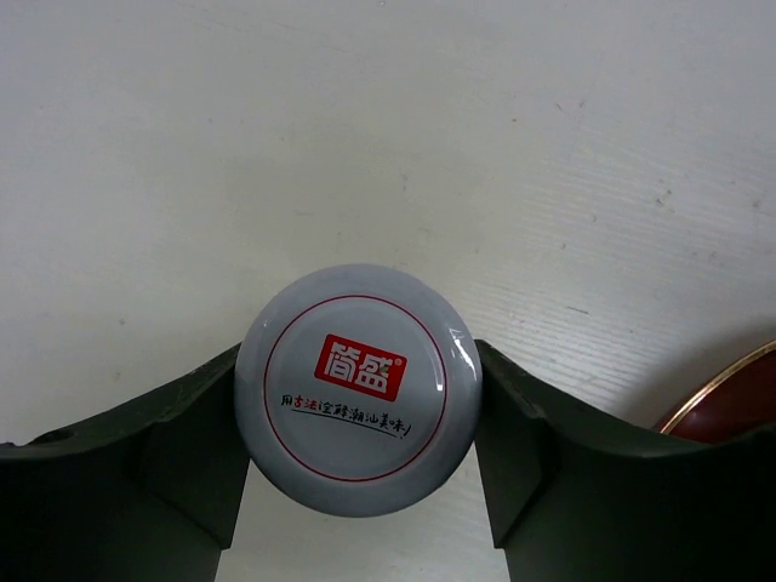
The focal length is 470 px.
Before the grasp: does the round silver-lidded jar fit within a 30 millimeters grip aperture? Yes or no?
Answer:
no
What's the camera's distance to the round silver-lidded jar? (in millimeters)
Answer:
The camera is 111 millimeters from the round silver-lidded jar.
